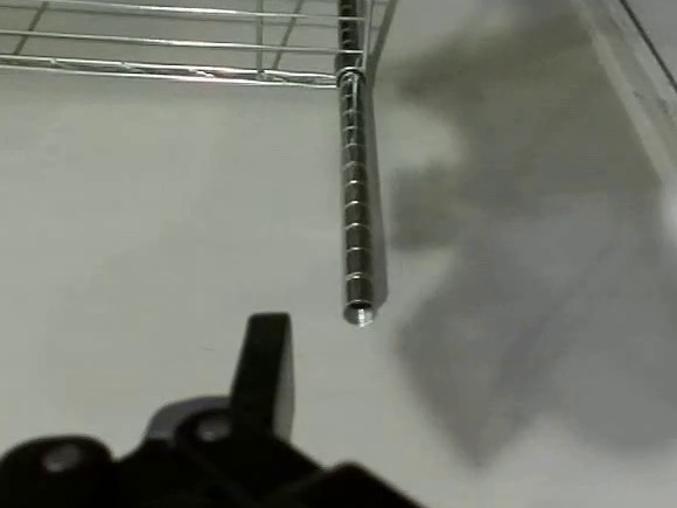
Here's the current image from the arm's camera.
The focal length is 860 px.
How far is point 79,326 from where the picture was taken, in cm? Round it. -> roughly 57 cm
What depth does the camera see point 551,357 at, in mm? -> roughly 566 mm
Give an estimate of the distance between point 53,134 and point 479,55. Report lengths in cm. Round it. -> roughly 44 cm
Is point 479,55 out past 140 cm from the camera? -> nope
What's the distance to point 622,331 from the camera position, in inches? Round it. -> roughly 23 in
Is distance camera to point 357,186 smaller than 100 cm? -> yep
